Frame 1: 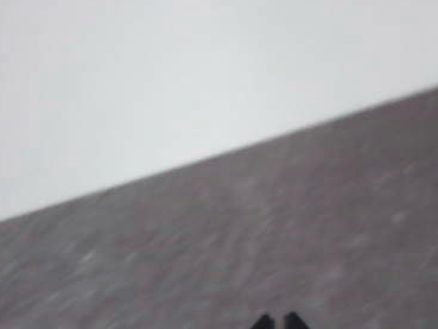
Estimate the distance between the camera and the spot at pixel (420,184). 524 mm
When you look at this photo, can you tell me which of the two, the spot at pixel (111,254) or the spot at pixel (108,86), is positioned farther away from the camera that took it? The spot at pixel (108,86)
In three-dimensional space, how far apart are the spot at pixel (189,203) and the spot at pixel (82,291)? 177 mm
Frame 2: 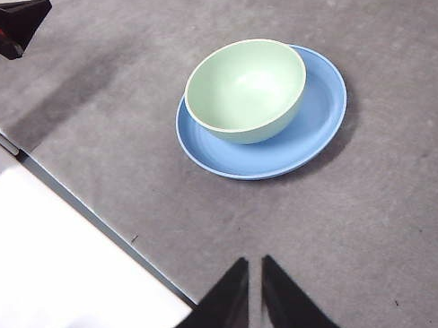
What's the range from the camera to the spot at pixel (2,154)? 567 mm
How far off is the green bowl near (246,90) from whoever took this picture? 492 mm
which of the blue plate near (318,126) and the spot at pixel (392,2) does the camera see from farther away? The spot at pixel (392,2)
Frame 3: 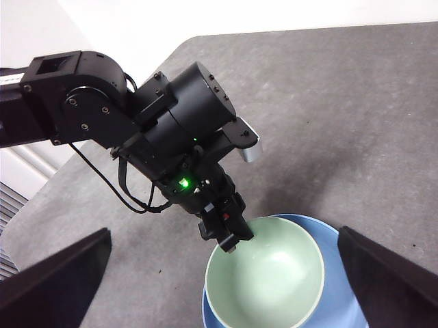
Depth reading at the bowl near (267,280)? 380 mm
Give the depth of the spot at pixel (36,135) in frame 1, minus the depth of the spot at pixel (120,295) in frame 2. 492 mm
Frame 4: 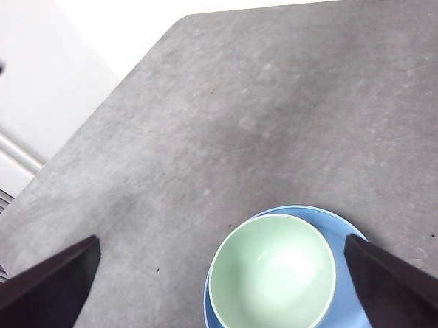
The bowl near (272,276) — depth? 393 mm
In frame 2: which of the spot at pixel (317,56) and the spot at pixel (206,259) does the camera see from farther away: The spot at pixel (317,56)
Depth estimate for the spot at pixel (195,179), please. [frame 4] 554 mm
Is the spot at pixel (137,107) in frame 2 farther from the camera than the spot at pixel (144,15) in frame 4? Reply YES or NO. NO
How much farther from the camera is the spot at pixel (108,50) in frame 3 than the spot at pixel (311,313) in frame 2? 1272 mm
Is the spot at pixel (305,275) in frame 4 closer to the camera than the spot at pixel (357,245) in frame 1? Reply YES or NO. YES
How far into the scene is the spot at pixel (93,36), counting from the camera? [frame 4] 1325 mm
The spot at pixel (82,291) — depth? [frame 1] 641 mm
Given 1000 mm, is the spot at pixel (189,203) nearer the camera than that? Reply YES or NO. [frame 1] YES
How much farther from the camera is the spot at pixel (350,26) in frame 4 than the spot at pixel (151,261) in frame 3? 131 mm
